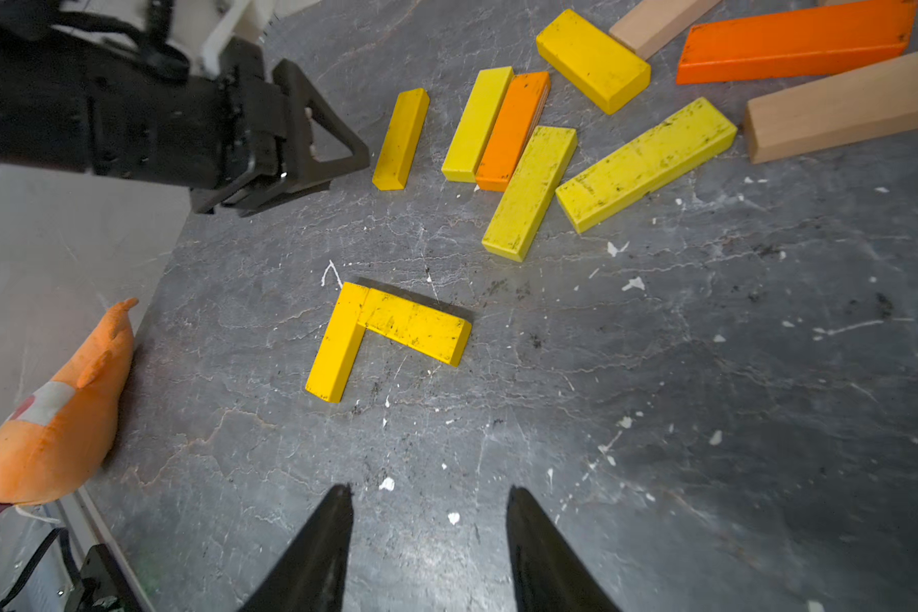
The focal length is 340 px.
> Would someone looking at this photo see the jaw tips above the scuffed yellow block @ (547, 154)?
no
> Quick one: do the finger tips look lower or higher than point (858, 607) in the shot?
higher
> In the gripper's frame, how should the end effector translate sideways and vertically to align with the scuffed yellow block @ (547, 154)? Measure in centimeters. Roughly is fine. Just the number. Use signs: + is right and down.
[8, -7]
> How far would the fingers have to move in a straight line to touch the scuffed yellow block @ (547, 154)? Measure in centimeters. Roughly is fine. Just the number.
22
